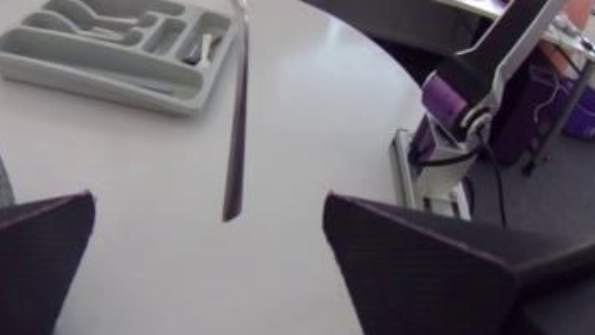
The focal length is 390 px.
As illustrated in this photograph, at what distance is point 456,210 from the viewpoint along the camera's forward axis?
433 mm

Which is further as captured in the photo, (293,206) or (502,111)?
(502,111)

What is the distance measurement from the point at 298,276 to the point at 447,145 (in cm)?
21.7

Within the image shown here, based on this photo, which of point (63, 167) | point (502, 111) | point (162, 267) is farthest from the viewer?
point (502, 111)

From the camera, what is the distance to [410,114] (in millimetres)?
617

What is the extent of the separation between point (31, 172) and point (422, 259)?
1.458ft

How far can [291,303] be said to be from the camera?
0.355 metres

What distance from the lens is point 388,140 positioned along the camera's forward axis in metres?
0.559

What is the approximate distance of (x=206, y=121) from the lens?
0.497 meters

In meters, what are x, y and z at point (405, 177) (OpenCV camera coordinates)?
(0.133, 0.015, 0.460)

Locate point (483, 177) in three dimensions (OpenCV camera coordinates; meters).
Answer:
(0.925, 0.075, 1.751)

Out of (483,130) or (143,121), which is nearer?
(483,130)

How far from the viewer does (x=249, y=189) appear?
43.7cm

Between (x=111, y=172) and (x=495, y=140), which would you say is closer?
(x=111, y=172)

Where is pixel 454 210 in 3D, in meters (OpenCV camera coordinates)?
(0.190, 0.054, 0.436)

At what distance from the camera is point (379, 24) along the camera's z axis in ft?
7.127

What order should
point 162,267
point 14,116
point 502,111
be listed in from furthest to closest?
point 502,111 > point 14,116 > point 162,267

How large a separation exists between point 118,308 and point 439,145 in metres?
0.367

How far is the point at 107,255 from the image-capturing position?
1.098ft

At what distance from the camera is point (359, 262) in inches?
3.50

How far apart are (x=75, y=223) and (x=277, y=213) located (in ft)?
1.109

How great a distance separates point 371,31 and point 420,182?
6.491ft

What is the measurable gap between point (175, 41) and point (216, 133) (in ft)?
0.712
